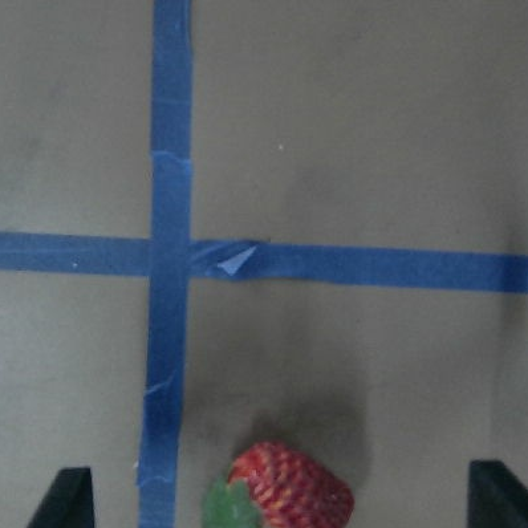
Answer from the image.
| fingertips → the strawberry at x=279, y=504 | 1.4 centimeters |
